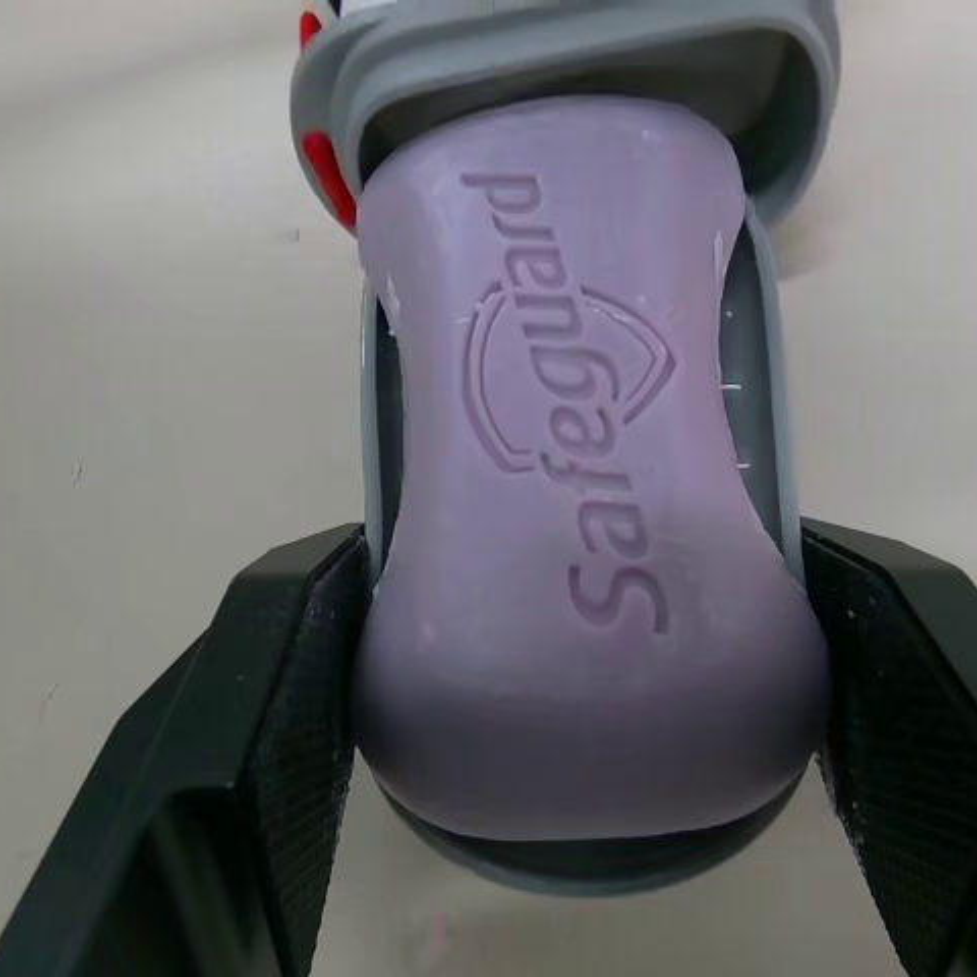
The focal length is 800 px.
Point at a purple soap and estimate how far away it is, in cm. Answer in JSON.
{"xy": [591, 656], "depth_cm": 7.2}
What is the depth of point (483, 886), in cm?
8.5
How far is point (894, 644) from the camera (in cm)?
6.9
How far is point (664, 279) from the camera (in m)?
0.086
